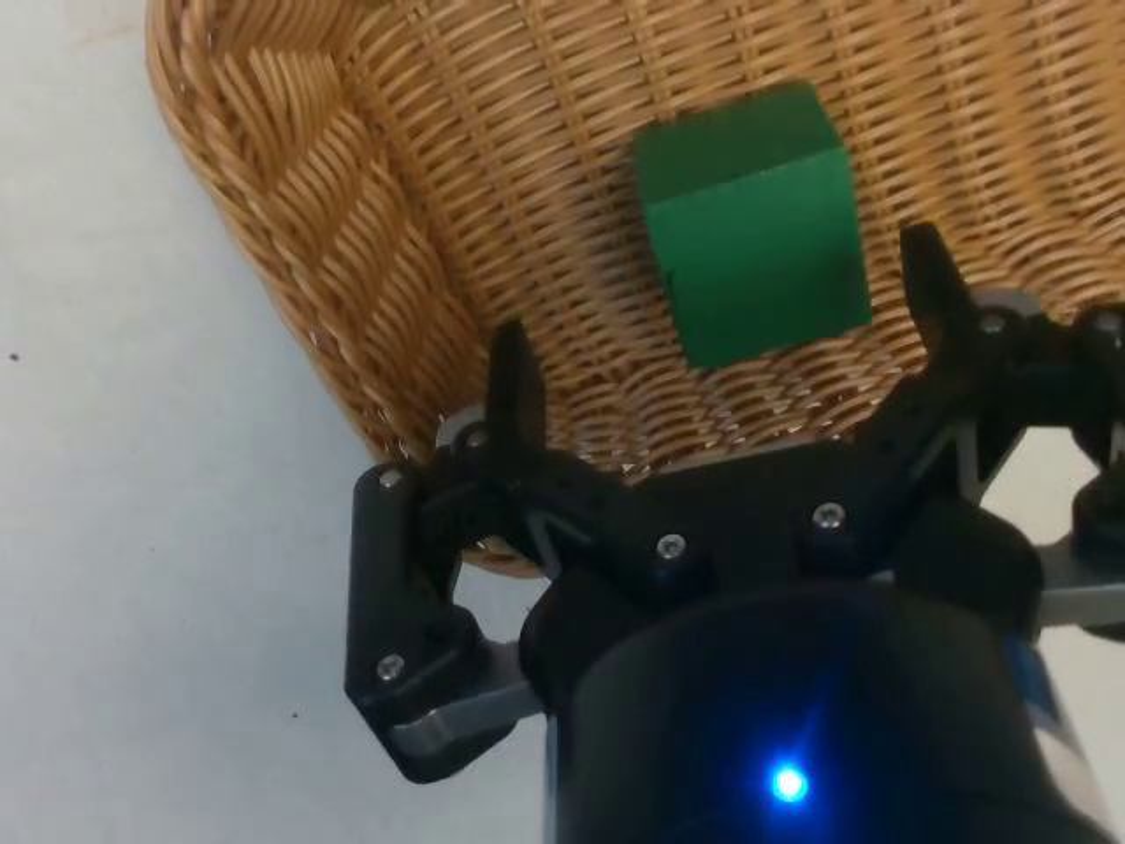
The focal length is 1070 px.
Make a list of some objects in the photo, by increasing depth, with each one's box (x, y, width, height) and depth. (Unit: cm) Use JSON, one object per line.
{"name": "green cube", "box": [633, 83, 239, 284], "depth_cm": 25.7}
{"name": "brown wicker basket", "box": [148, 0, 977, 475], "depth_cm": 30.9}

